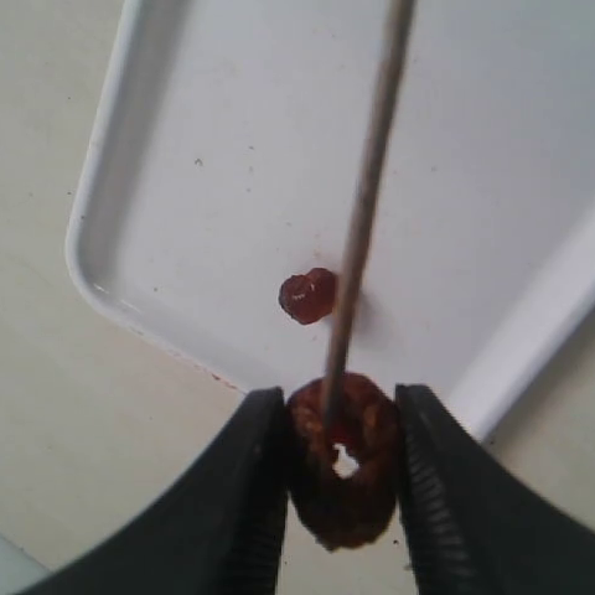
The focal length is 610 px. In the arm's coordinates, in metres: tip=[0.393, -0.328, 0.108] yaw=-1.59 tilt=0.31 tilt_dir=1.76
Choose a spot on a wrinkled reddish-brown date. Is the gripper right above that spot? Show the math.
Wrinkled reddish-brown date: at (347, 513)
Going straight down, the gripper lands at: (338, 432)
Gap right in the image ≈ 0.007 m
Gap up in the image ≈ -0.001 m
Image right, in the arm's axes = (cos(yaw), sin(yaw)) = (cos(-1.59), sin(-1.59)) = (-0.019, -1.000)
Image up, in the arm's axes = (-sin(yaw), cos(yaw)) = (1.000, -0.019)
Move = gap right × image right + gap up × image up = 0.007 × (-0.019, -1.000) + (-0.001) × (1.000, -0.019) = (-0.001, -0.007) m
Target = tip + move = (0.393, -0.328) + (-0.001, -0.007) = (0.392, -0.335) m
Length of the move = √((-0.001)² + (-0.007)²) = 0.007 m
Lined up (within 0.02 m)? 0.007 < 0.02, so yes
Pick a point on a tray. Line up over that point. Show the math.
Tray: at (559, 123)
Going straight down, the gripper lands at: (338, 432)
Gap right in the image ≈ 0.037 m
Gap up in the image ≈ 0.041 m
Image right, in the arm's axes = (cos(yaw), sin(yaw)) = (cos(-1.59), sin(-1.59)) = (-0.019, -1.000)
Image up, in the arm's axes = (-sin(yaw), cos(yaw)) = (1.000, -0.019)
Move = gap right × image right + gap up × image up = 0.037 × (-0.019, -1.000) + 0.041 × (1.000, -0.019) = (0.040, -0.038) m
Target = tip + move = (0.393, -0.328) + (0.040, -0.038) = (0.433, -0.366) m
Length of the move = √(0.040² + (-0.038)²) = 0.055 m
Lined up to begin with (within 0.02 m)? 0.055 ≥ 0.02, so no
